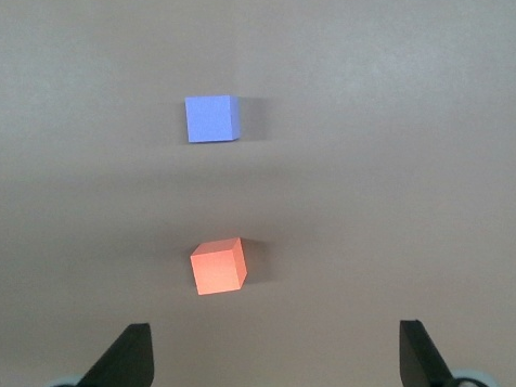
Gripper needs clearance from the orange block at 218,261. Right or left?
right
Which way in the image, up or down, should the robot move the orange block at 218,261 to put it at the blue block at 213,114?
up
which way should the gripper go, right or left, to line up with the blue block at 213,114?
left
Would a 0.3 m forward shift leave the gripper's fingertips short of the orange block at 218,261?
yep
